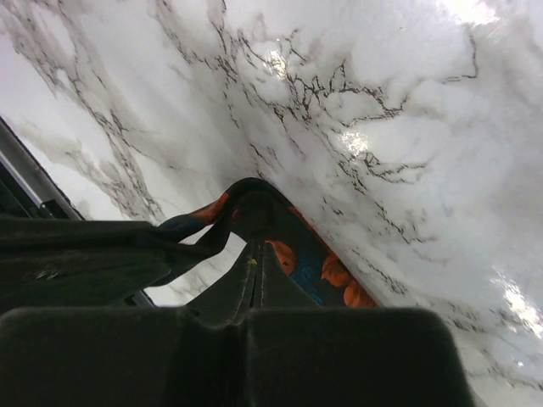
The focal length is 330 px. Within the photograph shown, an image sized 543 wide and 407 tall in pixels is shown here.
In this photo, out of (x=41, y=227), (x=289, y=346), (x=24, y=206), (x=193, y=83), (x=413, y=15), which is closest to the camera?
(x=289, y=346)

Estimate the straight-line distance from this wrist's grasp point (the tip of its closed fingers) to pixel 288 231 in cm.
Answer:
2.6

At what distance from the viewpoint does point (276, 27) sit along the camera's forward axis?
141 mm

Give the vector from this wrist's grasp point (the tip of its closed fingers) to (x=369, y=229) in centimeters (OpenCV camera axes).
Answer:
(5.0, -0.9, 0.4)

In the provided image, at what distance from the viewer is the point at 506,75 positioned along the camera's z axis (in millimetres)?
110

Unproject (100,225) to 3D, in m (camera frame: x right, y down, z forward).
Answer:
(-0.052, 0.006, 0.100)

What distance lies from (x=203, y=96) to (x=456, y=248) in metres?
0.14

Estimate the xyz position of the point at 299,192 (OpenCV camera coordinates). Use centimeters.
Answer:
(1.3, -0.6, 16.4)

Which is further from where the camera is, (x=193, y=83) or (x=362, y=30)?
(x=193, y=83)

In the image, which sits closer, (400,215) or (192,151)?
(400,215)

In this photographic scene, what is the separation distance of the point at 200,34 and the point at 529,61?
13.4 centimetres

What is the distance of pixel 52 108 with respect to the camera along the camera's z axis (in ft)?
0.78

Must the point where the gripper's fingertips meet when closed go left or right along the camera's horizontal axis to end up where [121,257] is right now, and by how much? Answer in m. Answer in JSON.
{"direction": "left", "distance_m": 0.039}

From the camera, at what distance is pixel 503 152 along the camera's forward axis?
0.12 m

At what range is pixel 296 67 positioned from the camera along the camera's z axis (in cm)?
14.3

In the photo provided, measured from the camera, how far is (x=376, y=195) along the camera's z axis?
0.15 m

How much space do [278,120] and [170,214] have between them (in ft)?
0.33

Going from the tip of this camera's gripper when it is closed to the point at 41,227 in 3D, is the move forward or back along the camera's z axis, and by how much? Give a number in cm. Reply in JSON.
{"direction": "back", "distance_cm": 6.0}

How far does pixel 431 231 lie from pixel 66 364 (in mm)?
139

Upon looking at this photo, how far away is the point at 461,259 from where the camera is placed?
13.8cm

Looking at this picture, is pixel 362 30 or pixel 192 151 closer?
pixel 362 30

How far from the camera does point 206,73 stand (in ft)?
0.54

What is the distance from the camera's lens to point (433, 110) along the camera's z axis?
12.4cm

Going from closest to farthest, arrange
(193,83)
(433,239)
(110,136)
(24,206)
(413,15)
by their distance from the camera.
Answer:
(413,15)
(433,239)
(193,83)
(110,136)
(24,206)

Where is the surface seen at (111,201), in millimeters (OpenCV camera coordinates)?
(-118, -3, 241)

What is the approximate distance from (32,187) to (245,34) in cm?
26.1

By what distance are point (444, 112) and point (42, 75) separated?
0.25 m
